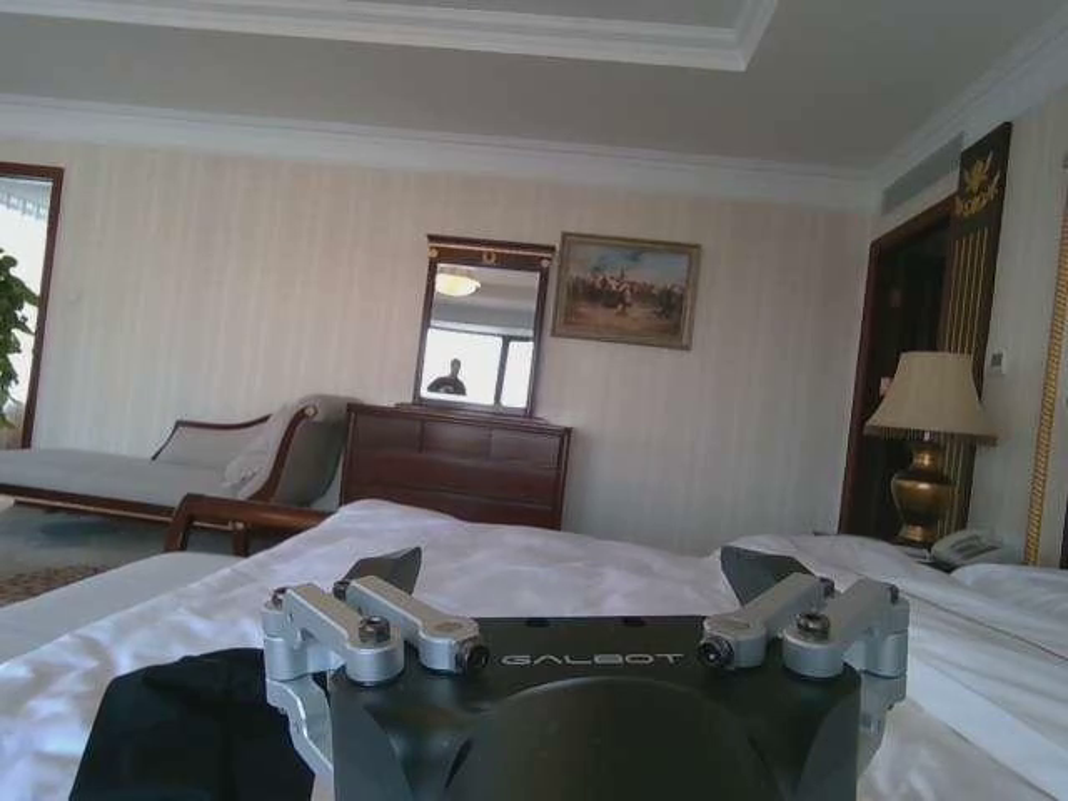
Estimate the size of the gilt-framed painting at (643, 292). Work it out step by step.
Actual size ≈ 77.0 cm
Opposite edges: (558, 284), (694, 297)
Size in the image = √((694 - 558)² + (297 - 284)²) = 137 px
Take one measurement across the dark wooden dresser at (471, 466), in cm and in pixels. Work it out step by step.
Actual size ≈ 111.2 cm
Opposite edges: (346, 453), (565, 477)
Size in the image = √((565 - 346)² + (477 - 453)²) = 220 px
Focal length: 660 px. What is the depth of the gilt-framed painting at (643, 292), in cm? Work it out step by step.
Distance = focal length · actual size / size in the image = 660 · 77.0 / 137 = 370.9 cm
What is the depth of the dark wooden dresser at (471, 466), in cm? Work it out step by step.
Distance = focal length · actual size / size in the image = 660 · 111.2 / 220 = 333.6 cm
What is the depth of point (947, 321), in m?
2.751
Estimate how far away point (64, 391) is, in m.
3.849
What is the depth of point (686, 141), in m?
3.500
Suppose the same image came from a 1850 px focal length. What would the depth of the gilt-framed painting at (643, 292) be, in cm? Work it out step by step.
Distance = focal length · actual size / size in the image = 1850 · 77.0 / 137 = 1039.8 cm
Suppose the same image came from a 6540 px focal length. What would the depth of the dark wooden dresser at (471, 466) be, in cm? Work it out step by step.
Distance = focal length · actual size / size in the image = 6540 · 111.2 / 220 = 3305.7 cm
